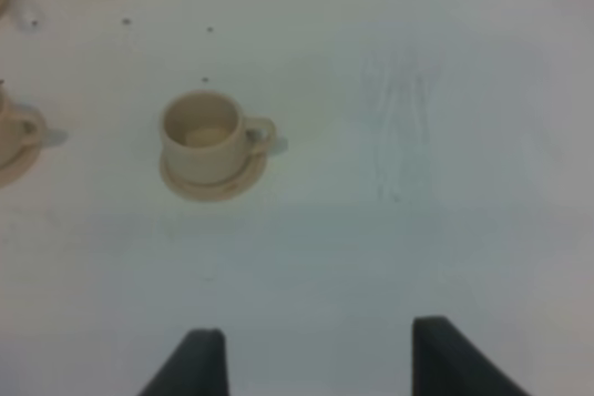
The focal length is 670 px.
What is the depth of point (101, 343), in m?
0.398
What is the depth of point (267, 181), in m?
0.468
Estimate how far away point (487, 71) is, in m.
0.525
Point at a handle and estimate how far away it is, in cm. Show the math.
Location: (262, 125)
Endpoints: (260, 118), (260, 152)
Apparent span = 152 - 118 = 34 px
Physical span ~ 2.4 cm
Depth = focal length * physical span / apparent span = 670 * 2.4 / 34 = 47.3 cm
